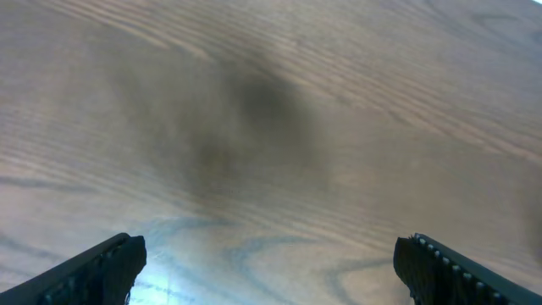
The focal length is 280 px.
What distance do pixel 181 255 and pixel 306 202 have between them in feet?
0.490

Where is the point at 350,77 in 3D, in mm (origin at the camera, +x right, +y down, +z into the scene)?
(108, -106, 386)

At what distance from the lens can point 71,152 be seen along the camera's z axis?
11.07 inches

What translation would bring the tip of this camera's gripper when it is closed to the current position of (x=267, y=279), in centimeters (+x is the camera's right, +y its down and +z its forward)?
(-0.5, 10.2, 20.0)

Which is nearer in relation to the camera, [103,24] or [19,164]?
[19,164]

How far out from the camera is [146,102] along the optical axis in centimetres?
31.2

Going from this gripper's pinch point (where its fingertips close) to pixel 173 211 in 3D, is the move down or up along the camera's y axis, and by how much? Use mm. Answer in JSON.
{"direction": "down", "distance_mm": 28}

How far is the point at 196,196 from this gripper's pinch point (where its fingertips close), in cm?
22.1

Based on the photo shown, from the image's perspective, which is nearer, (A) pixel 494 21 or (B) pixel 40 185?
(B) pixel 40 185

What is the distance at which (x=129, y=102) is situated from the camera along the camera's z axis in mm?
307

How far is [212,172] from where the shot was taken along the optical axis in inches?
12.20

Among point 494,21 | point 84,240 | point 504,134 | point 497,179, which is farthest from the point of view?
point 494,21

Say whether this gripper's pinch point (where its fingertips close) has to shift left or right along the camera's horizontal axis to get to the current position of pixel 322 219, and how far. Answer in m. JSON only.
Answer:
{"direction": "right", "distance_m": 0.059}

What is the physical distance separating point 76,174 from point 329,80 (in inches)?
12.49

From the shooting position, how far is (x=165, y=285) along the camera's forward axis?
27.2cm

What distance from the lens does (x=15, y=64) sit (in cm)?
29.0

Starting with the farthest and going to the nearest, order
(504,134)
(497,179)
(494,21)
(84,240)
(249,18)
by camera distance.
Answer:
(494,21)
(504,134)
(497,179)
(249,18)
(84,240)

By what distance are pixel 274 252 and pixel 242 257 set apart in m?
0.036

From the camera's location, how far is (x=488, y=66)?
45.8 cm

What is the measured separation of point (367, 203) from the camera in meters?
0.344

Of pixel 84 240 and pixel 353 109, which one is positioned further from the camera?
pixel 353 109

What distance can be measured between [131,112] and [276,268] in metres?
0.236

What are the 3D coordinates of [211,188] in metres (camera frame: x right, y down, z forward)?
(-0.068, 0.039, 0.305)

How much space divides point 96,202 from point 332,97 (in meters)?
0.302

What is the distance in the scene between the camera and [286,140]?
0.340 metres

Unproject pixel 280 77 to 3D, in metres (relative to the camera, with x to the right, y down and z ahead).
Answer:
(0.010, -0.098, 0.360)

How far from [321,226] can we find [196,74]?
235 mm
